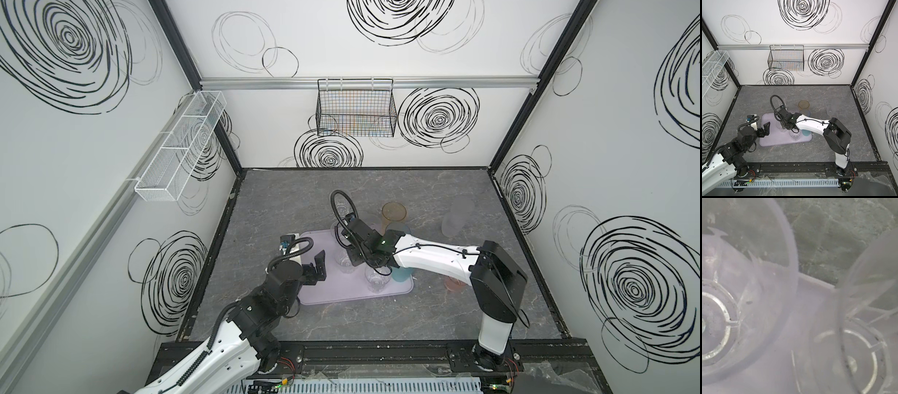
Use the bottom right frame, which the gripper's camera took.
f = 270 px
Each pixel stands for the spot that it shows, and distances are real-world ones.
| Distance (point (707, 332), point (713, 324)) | 0.3 inches |
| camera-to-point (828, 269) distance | 8.7 inches |
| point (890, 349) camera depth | 8.2 inches |
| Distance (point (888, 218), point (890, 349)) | 3.8 inches |
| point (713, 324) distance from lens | 7.1 inches |
